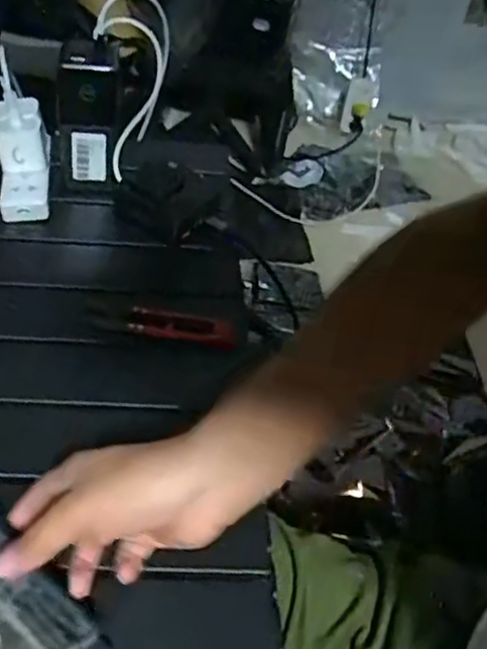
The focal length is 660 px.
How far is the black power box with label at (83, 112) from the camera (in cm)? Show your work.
Edge pixels: (88, 38), (83, 188)
Actual size ≈ 13.4 cm
Size in pixels = sqrt((88 - 83)^2 + (188 - 38)^2) = 150 px
Depth = focal length * actual size / size in pixels = 660 * 13.4 / 150 = 59.0 cm
